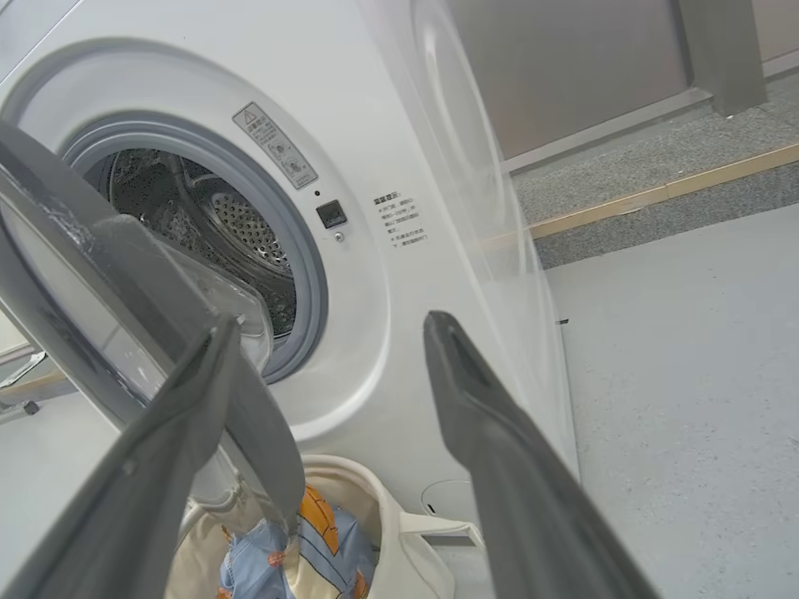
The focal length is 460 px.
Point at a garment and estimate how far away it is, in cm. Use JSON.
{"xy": [312, 567], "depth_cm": 44.6}
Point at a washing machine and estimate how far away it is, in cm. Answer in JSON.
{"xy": [224, 60], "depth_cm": 35.5}
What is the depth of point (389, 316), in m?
0.433
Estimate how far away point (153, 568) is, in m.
0.063
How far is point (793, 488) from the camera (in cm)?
47.6
